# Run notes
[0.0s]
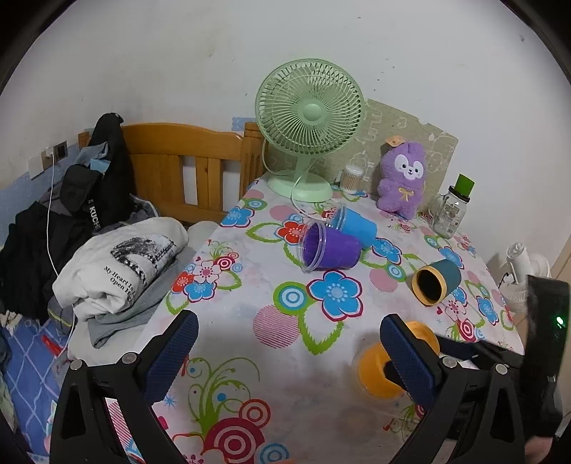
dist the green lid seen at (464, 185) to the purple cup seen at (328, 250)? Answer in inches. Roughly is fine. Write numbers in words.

eighteen inches

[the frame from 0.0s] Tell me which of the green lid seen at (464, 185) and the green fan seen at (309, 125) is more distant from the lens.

the green lid

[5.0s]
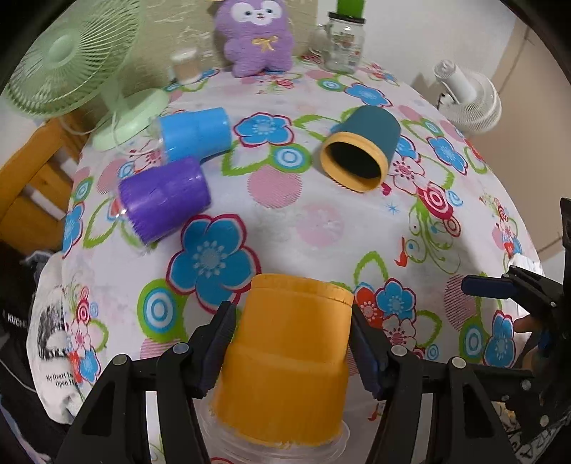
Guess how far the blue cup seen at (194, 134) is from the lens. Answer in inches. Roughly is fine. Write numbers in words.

seven inches

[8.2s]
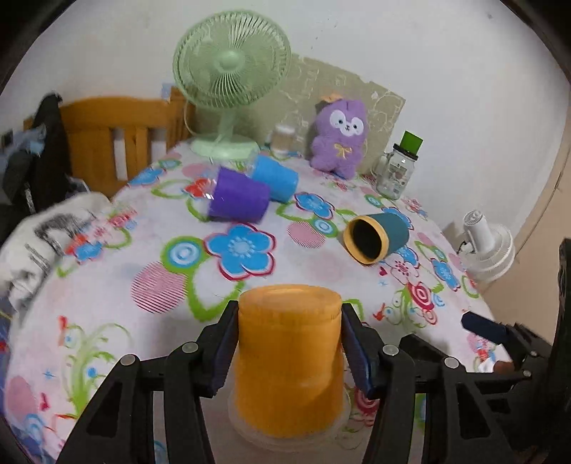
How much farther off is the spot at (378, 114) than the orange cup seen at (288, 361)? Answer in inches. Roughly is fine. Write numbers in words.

sixteen inches

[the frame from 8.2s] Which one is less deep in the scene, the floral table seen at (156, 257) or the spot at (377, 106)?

the floral table seen at (156, 257)

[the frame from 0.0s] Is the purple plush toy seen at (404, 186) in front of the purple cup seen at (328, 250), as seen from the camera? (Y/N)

N

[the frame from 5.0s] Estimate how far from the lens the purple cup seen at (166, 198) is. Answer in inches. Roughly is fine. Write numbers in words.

six inches

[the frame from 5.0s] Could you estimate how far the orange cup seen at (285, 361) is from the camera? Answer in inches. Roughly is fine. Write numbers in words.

three inches

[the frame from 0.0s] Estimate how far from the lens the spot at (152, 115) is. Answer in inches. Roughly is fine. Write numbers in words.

twenty-two inches

